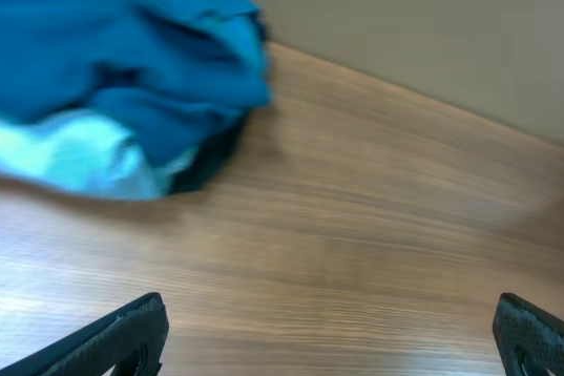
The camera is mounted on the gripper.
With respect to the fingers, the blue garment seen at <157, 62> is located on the left.
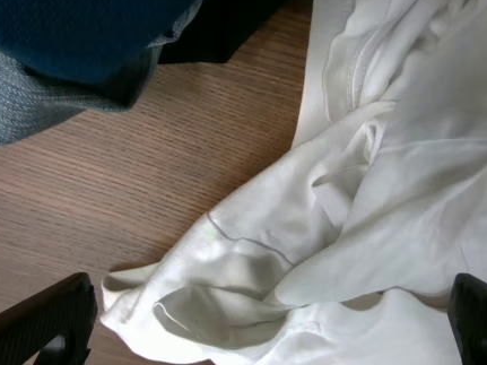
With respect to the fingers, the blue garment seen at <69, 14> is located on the left.
